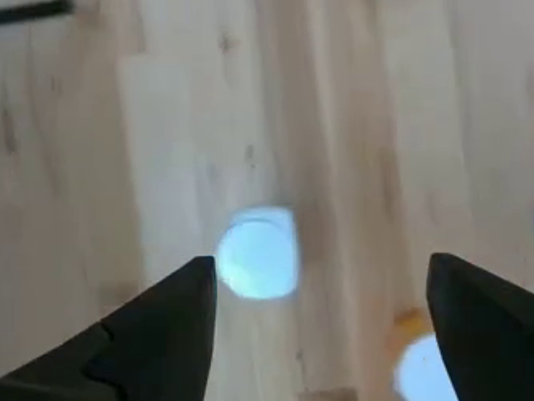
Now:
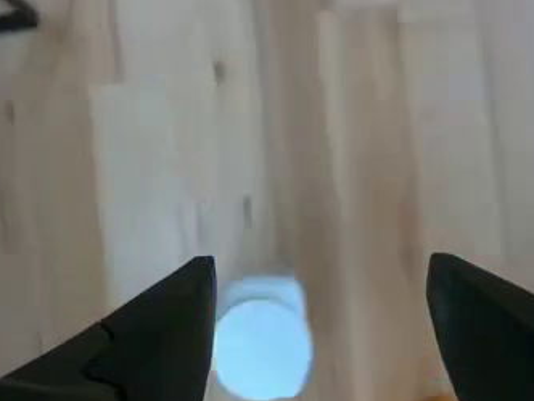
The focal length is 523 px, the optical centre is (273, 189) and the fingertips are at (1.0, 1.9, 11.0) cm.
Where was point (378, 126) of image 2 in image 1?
[360, 83]
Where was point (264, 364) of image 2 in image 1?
[262, 270]
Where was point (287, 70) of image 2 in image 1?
[281, 39]
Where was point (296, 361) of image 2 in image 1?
[288, 269]
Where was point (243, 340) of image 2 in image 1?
[246, 253]
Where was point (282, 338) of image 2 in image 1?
[277, 254]
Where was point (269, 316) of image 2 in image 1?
[265, 234]
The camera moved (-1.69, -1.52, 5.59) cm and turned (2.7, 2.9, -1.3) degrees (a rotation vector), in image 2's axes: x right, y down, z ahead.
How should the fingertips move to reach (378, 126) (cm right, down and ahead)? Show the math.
In image 1: (360, 83)
Lens distortion: small
With the camera's turn undone = (360, 83) rotated by (-2.7, -2.9, 1.3) degrees = (334, 111)
Parallax in x = 334 - 378 = -44 px
Pixels from centre = 334 - 273 = 61 px
Depth = (focal length · move right - pixels from centre · move ahead) / parallax = (523 · (-1.69) - 61 · 5.59) / (-44) = (-883.87 - 340.99) / (-44) = -1224.86 / (-44) = 27.8 cm
Right of the camera = (x - centre x) · depth / focal length = (378 - 273) · 27.8 / 523 = 5.6 cm
Down from the camera = (y - centre y) · depth / focal length = (126 - 189) · 27.8 / 523 = -3.3 cm
Offset = (right, down, depth) - fingertips = (5.6, -3.3, 27.8) - (1.0, 1.9, 11.0) = (4.6, -5.2, 16.8) cm
Between the fingers? no
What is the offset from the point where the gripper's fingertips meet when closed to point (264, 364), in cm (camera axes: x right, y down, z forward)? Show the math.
In image 1: (262, 270)
Lens distortion: small
With the camera's turn undone = (262, 270) rotated by (-2.7, -2.9, 1.3) degrees = (233, 295)
Parallax in y = 295 - 364 = -69 px
Pixels from centre = 295 - 189 = 106 px
Depth = (focal length · move down - pixels from centre · move ahead) / parallax = (523 · (-1.52) - 106 · 5.59) / (-69) = (-794.96 - 592.54) / (-69) = -1387.5 / (-69) = 20.1 cm
Right of the camera = (x - centre x) · depth / focal length = (264 - 273) · 20.1 / 523 = -0.3 cm
Down from the camera = (y - centre y) · depth / focal length = (364 - 189) · 20.1 / 523 = 6.7 cm
Offset = (right, down, depth) - fingertips = (-0.3, 6.7, 20.1) - (1.0, 1.9, 11.0) = (-1.3, 4.8, 9.1) cm
Between the fingers? no
